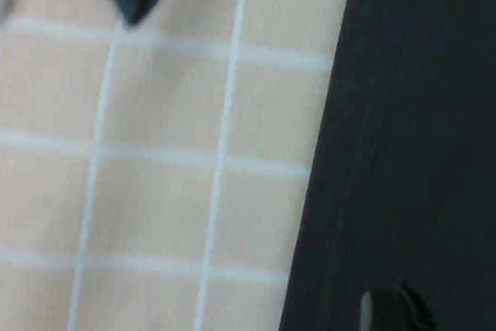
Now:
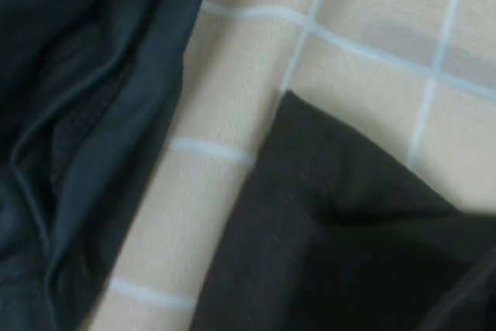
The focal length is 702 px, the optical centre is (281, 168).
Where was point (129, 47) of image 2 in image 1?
out of view
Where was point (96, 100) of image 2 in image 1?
out of view
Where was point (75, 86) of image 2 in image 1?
out of view
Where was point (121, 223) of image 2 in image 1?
out of view
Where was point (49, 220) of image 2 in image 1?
out of view
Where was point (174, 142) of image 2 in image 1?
out of view
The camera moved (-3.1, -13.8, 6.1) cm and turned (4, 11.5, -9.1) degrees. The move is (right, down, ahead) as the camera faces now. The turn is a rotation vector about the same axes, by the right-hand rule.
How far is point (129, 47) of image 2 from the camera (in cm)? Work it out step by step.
Same point in image 1: out of view, so can't triangulate
Depth by eye ≈ 17.5 cm
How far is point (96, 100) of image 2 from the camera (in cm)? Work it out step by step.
Same point in image 1: out of view, so can't triangulate
Depth by eye ≈ 17.6 cm
